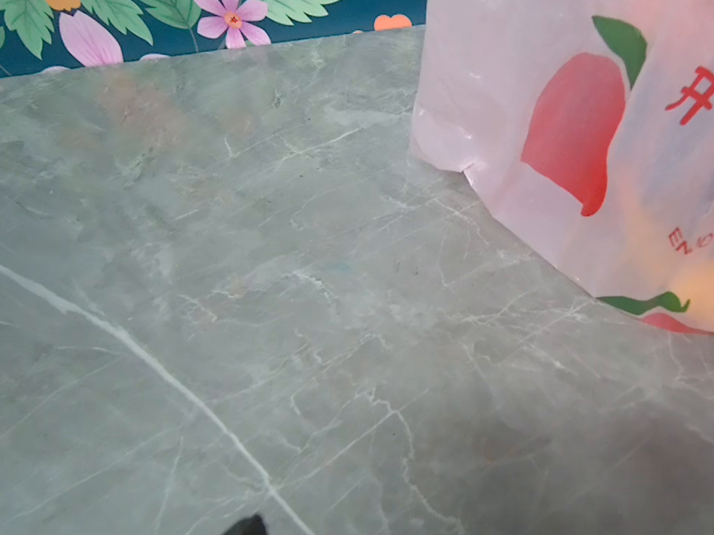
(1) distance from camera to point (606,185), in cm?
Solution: approximately 15 cm
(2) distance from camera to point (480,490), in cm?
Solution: approximately 16 cm
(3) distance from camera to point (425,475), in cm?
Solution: approximately 17 cm
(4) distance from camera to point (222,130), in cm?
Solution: approximately 36 cm
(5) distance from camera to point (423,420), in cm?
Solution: approximately 19 cm
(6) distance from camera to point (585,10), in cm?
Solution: approximately 13 cm
